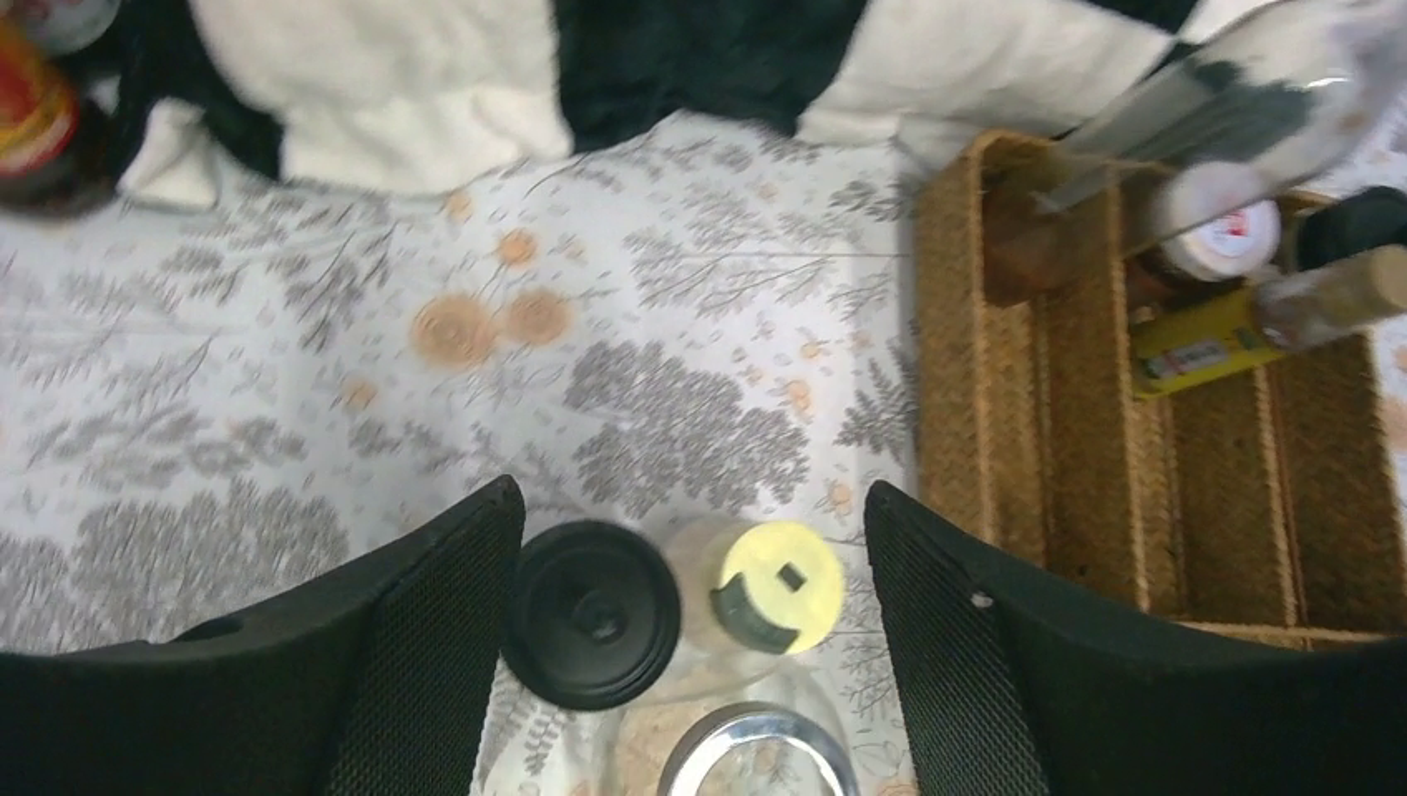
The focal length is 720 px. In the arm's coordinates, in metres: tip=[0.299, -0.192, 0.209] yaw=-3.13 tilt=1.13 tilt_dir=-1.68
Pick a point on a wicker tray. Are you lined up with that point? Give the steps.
Wicker tray: at (948, 382)
Spot straight below the gripper: (630, 528)
Gap right in the image ≈ 0.171 m
Gap up in the image ≈ 0.083 m
Image right, in the arm's axes = (cos(yaw), sin(yaw)) = (cos(-3.13), sin(-3.13)) = (-1.000, -0.012)
Image up, in the arm's axes = (-sin(yaw), cos(yaw)) = (0.012, -1.000)
Move = gap right × image right + gap up × image up = 0.171 × (-1.000, -0.012) + 0.083 × (0.012, -1.000) = (-0.170, -0.085) m
Target = tip + move = (0.299, -0.192) + (-0.170, -0.085) = (0.129, -0.277) m
Distance to move = √((-0.170)² + (-0.085)²) = 0.190 m
Lined up (within 0.02 m)? 0.190 ≥ 0.02, so no
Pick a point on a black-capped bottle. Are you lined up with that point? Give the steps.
Black-capped bottle: at (591, 616)
Spot straight below the gripper: (630, 528)
Gap right in the image ≈ -0.011 m
Gap up in the image ≈ -0.028 m
Image right, in the arm's axes = (cos(yaw), sin(yaw)) = (cos(-3.13), sin(-3.13)) = (-1.000, -0.012)
Image up, in the arm's axes = (-sin(yaw), cos(yaw)) = (0.012, -1.000)
Move = gap right × image right + gap up × image up = -0.011 × (-1.000, -0.012) + (-0.028) × (0.012, -1.000) = (0.011, 0.028) m
Target = tip + move = (0.299, -0.192) + (0.011, 0.028) = (0.310, -0.164) m
Distance to move = √(0.011² + 0.028²) = 0.030 m
Lined up (within 0.02 m)? 0.030 ≥ 0.02, so no
